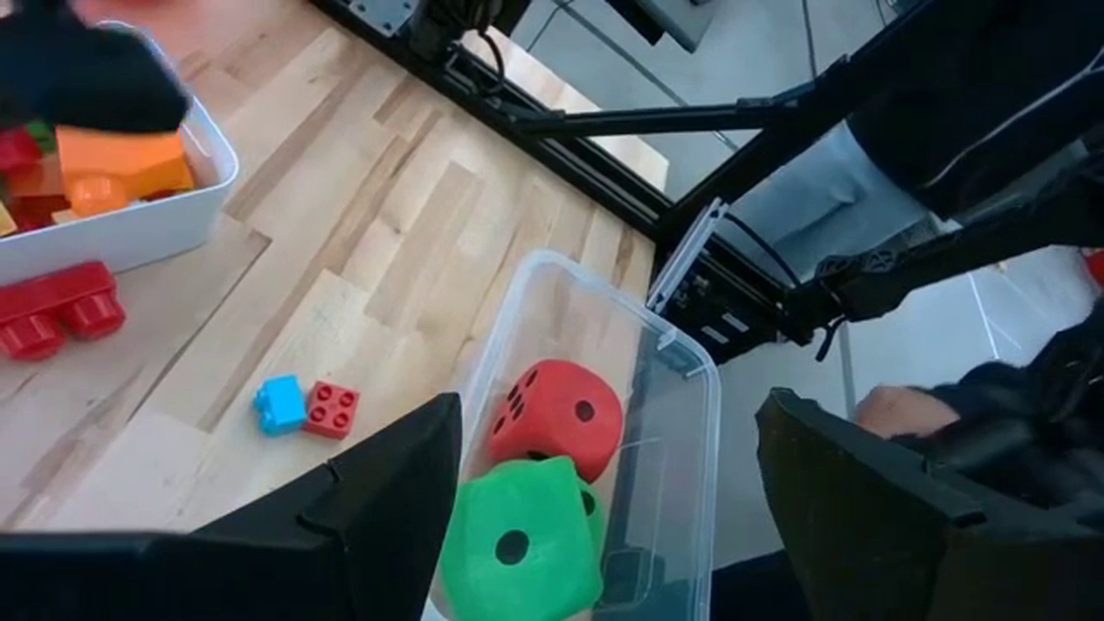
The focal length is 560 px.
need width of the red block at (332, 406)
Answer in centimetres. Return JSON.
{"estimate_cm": 3.3}
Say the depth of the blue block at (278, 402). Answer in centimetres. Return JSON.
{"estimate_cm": 36.4}
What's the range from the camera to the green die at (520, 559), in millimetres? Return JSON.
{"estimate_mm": 288}
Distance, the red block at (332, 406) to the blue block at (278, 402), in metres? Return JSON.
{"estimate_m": 0.039}
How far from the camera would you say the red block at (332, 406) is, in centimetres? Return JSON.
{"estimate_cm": 39.4}
